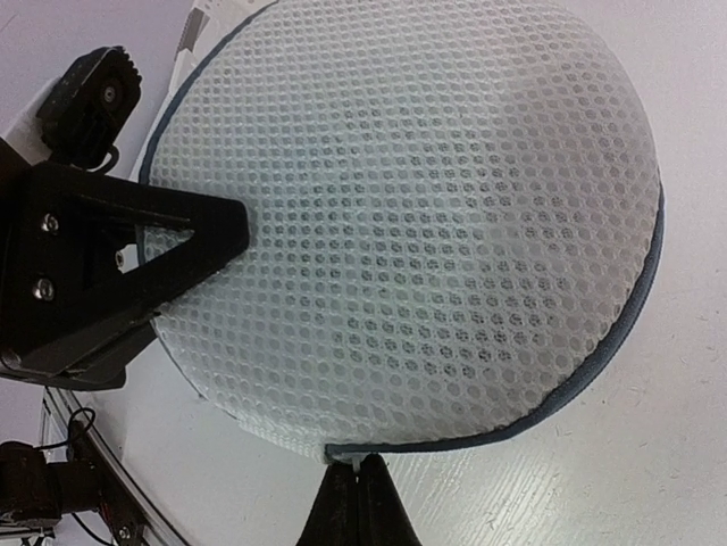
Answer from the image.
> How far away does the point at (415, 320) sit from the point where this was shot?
It's roughly 9.0 cm from the lens.
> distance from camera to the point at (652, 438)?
The depth is 15.8 cm.
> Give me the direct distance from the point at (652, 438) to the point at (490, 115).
My estimate is 19.2 cm.
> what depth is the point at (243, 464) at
Roughly 28.1 cm.
